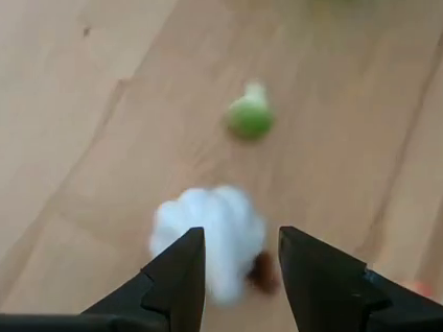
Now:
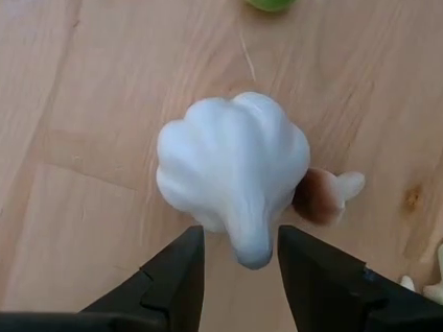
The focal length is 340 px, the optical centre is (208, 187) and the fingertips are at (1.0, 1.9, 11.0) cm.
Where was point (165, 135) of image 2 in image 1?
[161, 209]
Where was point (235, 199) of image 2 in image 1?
[213, 260]
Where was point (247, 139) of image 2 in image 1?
[224, 219]
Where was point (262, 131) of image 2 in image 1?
[235, 214]
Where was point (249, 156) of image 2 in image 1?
[225, 231]
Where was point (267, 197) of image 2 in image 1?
[235, 261]
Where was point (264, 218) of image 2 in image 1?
[234, 276]
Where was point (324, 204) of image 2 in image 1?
[272, 277]
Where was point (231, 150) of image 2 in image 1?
[212, 226]
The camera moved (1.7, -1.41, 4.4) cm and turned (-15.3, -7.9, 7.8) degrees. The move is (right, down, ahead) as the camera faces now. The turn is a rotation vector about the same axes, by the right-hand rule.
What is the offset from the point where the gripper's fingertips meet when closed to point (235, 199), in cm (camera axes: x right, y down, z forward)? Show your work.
Match in image 1: (213, 260)
Lens distortion: small
Corrected for the turn = (213, 260) rotated by (15.3, 7.9, -7.8) degrees = (264, 164)
Parallax in y = 164 − 199 = -35 px
Pixels from centre = 164 − 187 = -23 px
Depth = (focal length × move down − pixels from centre × move ahead) / parallax = (340 × (-1.41) − (-23) × 4.4) / (-35) = (-479.4 − (-101.2)) / (-35) = -378.2 / (-35) = 10.8 cm
Right of the camera = (x − centre x) × depth / focal length = (235 − 208) × 10.8 / 340 = 0.9 cm
Down from the camera = (y − centre y) × depth / focal length = (199 − 187) × 10.8 / 340 = 0.4 cm
Offset = (right, down, depth) − fingertips = (0.9, 0.4, 10.8) − (1.0, 1.9, 11.0) = (-0.1, -1.5, -0.2) cm
Is that point where the fingertips would close? maybe
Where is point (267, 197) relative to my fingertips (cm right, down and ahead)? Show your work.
Match in image 1: (235, 261)
Lens distortion: small
Corrected for the turn = (235, 261) rotated by (15.3, 7.9, -7.8) degrees = (286, 162)
Parallax in y = 162 − 197 = -35 px
Pixels from centre = 162 − 187 = -25 px
Depth = (focal length × move down − pixels from centre × move ahead) / parallax = (340 × (-1.41) − (-25) × 4.4) / (-35) = (-479.4 − (-110)) / (-35) = -369.4 / (-35) = 10.6 cm
Right of the camera = (x − centre x) × depth / focal length = (267 − 208) × 10.6 / 340 = 1.8 cm
Down from the camera = (y − centre y) × depth / focal length = (197 − 187) × 10.6 / 340 = 0.3 cm
Offset = (right, down, depth) − fingertips = (1.8, 0.3, 10.6) − (1.0, 1.9, 11.0) = (0.8, -1.6, -0.4) cm
Is that point where the fingertips would close? maybe
